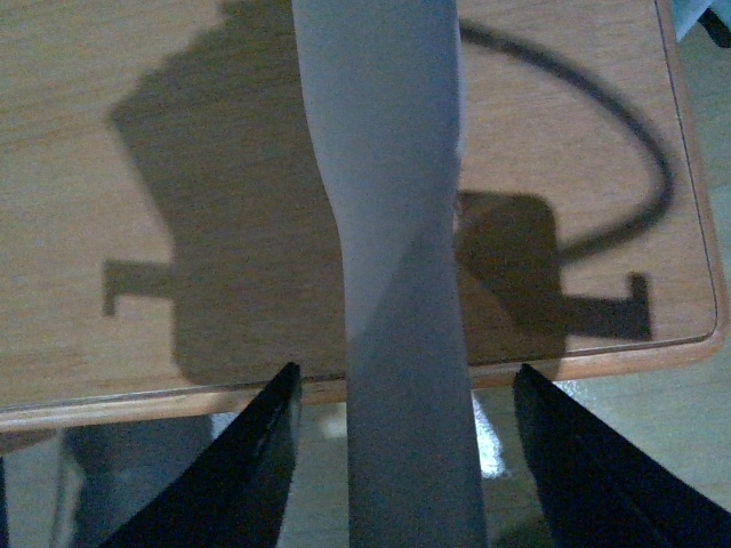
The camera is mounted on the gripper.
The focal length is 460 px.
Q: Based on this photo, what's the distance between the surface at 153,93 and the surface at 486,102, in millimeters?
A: 113 millimeters
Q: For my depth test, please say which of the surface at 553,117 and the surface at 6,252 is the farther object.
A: The surface at 6,252
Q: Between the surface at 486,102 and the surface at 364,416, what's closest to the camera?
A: The surface at 364,416
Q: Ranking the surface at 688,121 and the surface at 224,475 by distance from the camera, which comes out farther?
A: The surface at 688,121
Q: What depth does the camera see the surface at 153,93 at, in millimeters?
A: 157 millimeters
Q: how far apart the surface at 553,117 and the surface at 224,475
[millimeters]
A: 131 millimeters
